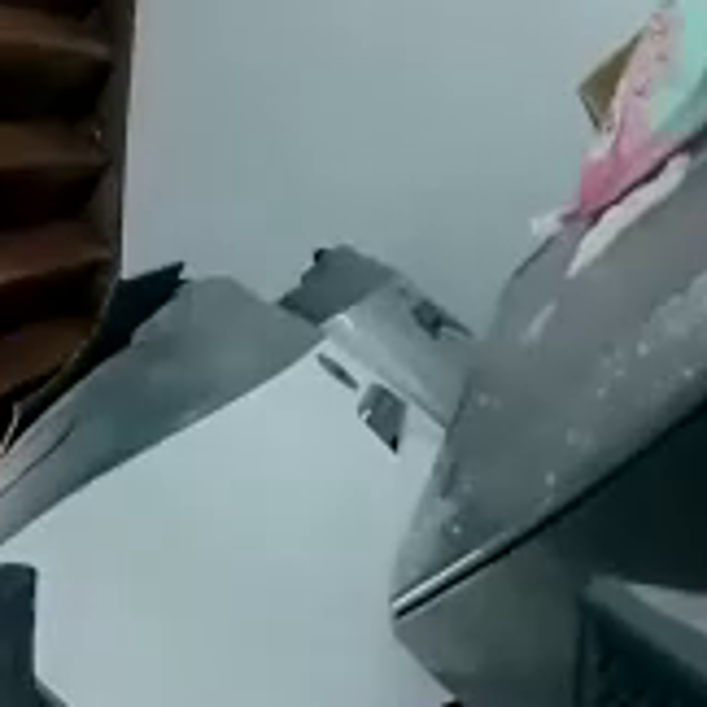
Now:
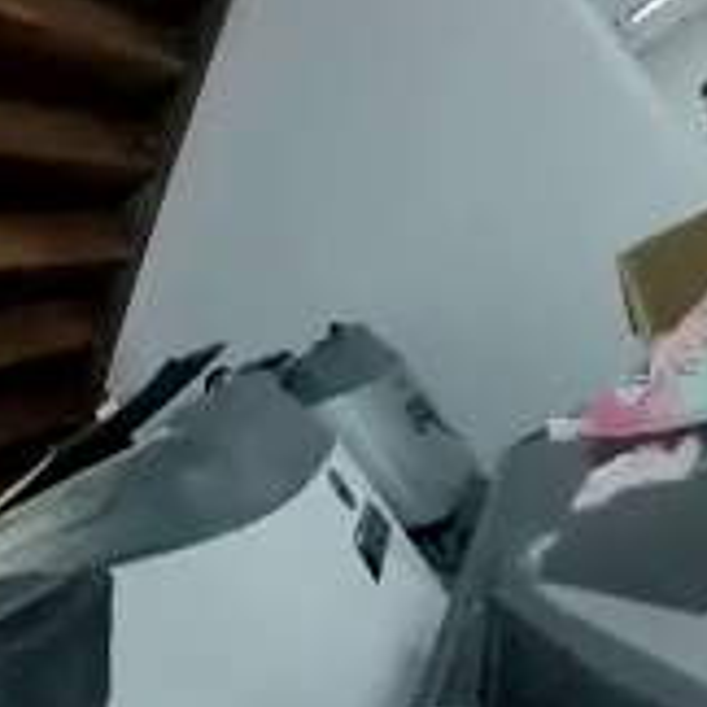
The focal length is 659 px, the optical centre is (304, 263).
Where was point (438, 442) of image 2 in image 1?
[455, 343]
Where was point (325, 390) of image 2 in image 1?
[322, 312]
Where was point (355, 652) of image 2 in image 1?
[382, 528]
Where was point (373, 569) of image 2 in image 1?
[389, 444]
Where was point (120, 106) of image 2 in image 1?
[52, 105]
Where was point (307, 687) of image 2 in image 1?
[332, 574]
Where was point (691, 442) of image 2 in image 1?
[675, 163]
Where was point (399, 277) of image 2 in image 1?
[376, 196]
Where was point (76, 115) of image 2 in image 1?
[9, 123]
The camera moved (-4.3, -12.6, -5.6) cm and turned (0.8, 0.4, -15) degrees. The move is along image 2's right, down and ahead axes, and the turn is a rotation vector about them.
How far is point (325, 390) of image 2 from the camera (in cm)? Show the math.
Match in image 1: (322, 312)
Lens distortion: small
Corrected for the turn = (322, 312) rotated by (-0.8, -0.4, 15) degrees = (303, 324)
Disparity in y = 324 - 390 = -66 px
Pixels from centre = 324 - 263 = 61 px
Depth = (focal length × move down - pixels from centre × move ahead) / disparity = (659 × (-12.6) - 61 × (-5.6)) / (-66) = (-8303.4 - (-341.6)) / (-66) = -7961.8 / (-66) = 120.6 cm
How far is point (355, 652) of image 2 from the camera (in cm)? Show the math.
Match in image 1: (382, 528)
Lens distortion: too large to triangulate
Estimated depth ≈ 51.6 cm
